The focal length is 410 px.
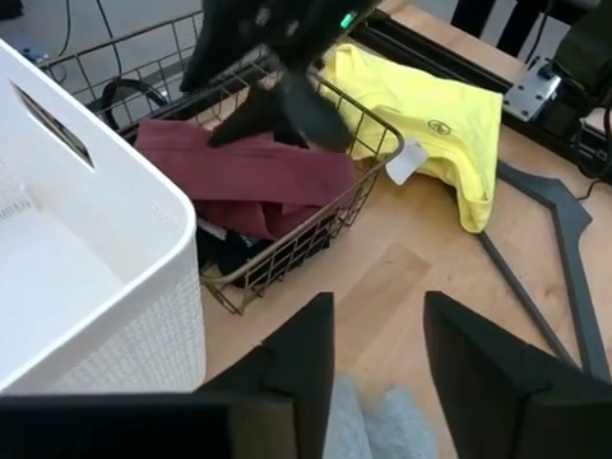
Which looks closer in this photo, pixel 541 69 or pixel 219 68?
pixel 219 68

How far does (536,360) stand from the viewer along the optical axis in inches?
2.55

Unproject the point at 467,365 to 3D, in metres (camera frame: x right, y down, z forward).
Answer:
(0.030, 0.025, 0.075)

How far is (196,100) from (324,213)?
0.919ft

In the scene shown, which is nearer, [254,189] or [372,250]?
[254,189]

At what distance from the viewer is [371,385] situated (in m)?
0.358

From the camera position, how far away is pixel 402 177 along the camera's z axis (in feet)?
1.500

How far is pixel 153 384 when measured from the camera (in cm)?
25.7

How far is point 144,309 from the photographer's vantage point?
183 mm

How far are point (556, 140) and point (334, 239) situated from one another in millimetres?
363

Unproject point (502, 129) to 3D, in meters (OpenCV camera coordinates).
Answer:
(0.286, -0.146, 0.578)

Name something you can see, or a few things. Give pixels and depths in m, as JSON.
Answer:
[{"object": "maroon cloth", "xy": [246, 179], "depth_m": 0.379}, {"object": "grey cloth", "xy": [370, 420], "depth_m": 0.316}]

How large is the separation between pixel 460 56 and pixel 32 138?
592 mm

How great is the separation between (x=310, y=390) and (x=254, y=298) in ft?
1.105

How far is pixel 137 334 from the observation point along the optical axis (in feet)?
0.635

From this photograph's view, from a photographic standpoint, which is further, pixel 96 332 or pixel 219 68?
pixel 219 68

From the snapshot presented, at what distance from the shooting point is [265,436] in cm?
4.6

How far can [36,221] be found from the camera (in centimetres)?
42.0
